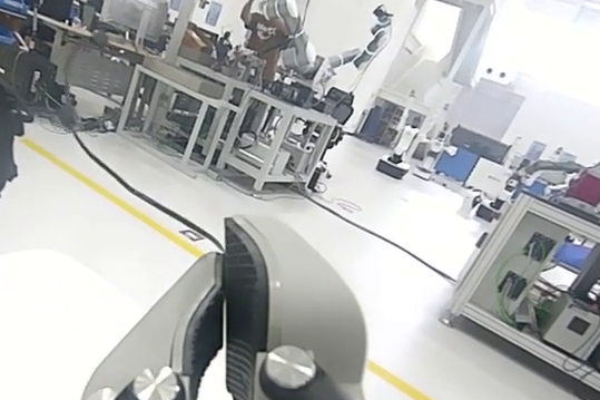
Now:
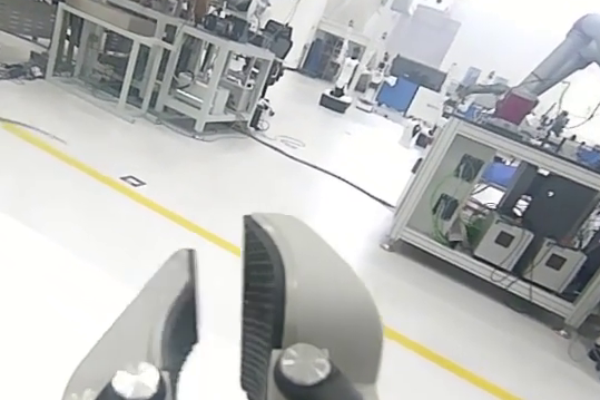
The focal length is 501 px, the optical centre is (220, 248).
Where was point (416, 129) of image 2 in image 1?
[477, 200]
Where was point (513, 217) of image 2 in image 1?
[588, 303]
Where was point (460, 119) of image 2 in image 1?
[529, 196]
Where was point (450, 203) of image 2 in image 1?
[517, 282]
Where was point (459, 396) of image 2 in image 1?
out of view
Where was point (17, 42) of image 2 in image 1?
[93, 98]
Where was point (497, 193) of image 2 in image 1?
[568, 274]
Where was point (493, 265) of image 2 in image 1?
[566, 353]
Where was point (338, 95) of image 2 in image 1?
[396, 161]
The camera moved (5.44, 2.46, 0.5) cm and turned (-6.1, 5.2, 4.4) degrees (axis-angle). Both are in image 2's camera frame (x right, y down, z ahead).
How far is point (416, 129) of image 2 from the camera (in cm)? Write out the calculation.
Match in image 1: (477, 200)
Lens distortion: small
Corrected for the turn = (477, 200) rotated by (6.1, -5.2, -4.4) degrees = (420, 131)
Disparity in x = 420 − 416 = 4 px, too small to triangulate
Estimated depth ≈ 618.4 cm
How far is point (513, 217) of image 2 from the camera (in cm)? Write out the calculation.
Match in image 1: (588, 303)
Lens distortion: small
Corrected for the turn = (588, 303) rotated by (6.1, -5.2, -4.4) degrees = (522, 223)
Disparity in x = 522 − 513 = 9 px, too small to triangulate
Estimated depth ≈ 329.2 cm
